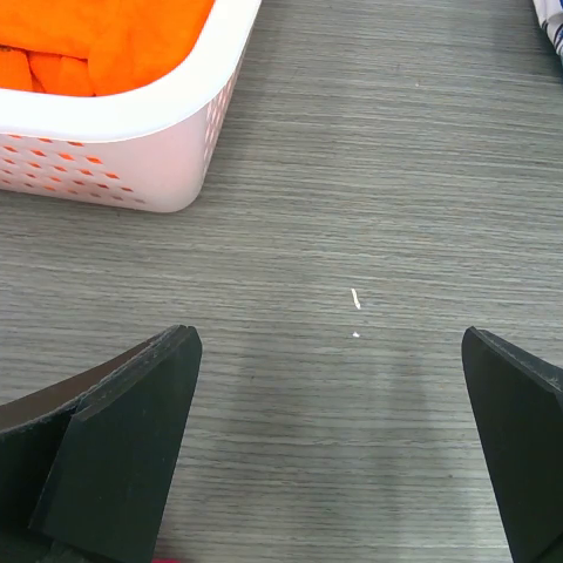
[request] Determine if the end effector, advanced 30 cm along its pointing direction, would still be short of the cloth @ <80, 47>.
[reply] no
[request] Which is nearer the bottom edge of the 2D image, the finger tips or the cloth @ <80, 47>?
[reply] the finger tips
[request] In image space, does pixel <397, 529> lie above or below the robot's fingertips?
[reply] below
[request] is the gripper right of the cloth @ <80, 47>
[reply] yes
